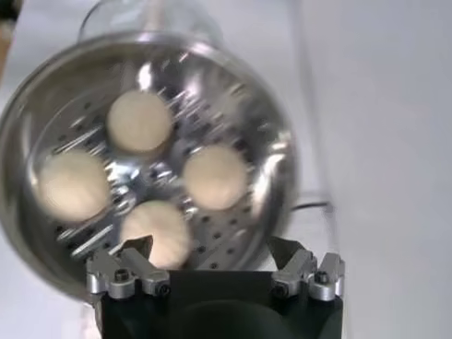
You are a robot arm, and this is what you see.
Operator: What's the camera depth reading for the perforated steamer, in millimetres? Leave out the unit.
Robot: 308
Operator: How wide is the baozi, for grasping purposes, in millimetres? Leave out the unit.
Robot: 78
Operator: Can you tell how far the baozi is from the camera, in millimetres? Leave out the unit.
Robot: 355
